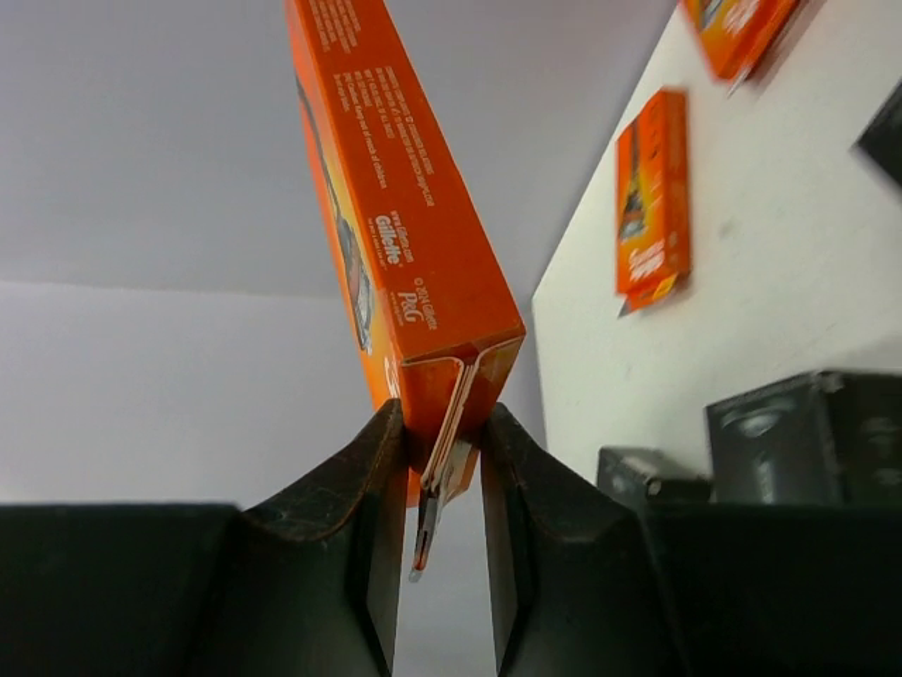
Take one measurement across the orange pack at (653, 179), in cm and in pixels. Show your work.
True span ≈ 19.4 cm
Edge pixels: (653, 96), (653, 302)
Span in the image = 302 − 96 = 206 px
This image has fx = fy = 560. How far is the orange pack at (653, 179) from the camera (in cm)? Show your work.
Depth = focal length × true span ÷ span in the image = 560 × 19.4 ÷ 206 = 52.7 cm
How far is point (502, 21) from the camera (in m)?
0.557
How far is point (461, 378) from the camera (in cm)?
10.1
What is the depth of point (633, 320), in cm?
58.3
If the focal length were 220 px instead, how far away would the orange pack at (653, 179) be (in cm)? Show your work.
Depth = focal length × true span ÷ span in the image = 220 × 19.4 ÷ 206 = 20.7 cm
